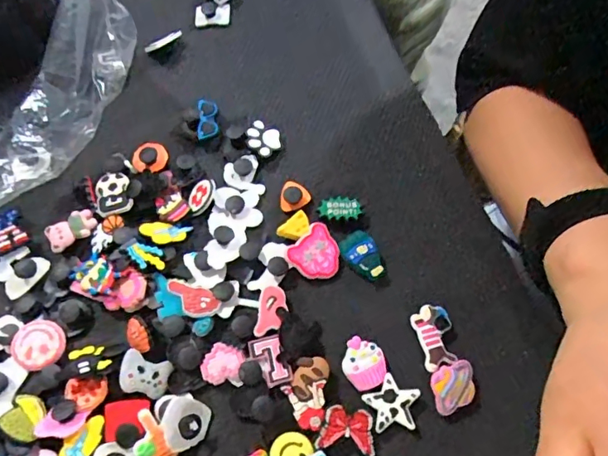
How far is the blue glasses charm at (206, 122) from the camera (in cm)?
32.3
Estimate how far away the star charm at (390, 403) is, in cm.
24.6
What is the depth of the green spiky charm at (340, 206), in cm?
29.5
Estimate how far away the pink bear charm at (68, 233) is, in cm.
29.0
